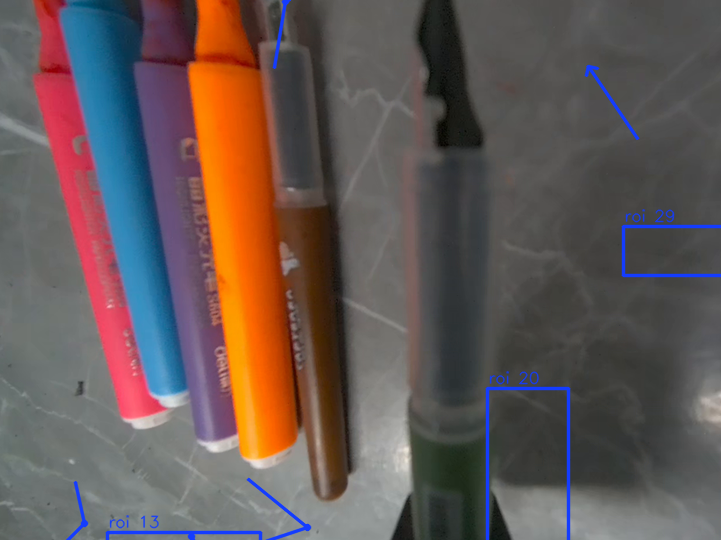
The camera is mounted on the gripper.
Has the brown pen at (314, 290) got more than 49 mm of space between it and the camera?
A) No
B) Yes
B
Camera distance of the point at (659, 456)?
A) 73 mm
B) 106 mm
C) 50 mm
A
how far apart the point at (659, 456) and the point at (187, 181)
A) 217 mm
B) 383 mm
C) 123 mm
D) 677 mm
C
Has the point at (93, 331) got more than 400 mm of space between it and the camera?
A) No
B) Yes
A
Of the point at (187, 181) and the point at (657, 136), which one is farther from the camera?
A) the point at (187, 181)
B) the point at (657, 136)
A
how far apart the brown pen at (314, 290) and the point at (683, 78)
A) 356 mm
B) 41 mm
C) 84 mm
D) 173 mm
C
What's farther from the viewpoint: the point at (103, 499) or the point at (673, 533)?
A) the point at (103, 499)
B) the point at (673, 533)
A
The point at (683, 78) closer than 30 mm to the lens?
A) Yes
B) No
B
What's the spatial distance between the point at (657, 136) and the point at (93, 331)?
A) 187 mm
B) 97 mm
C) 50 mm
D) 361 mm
A
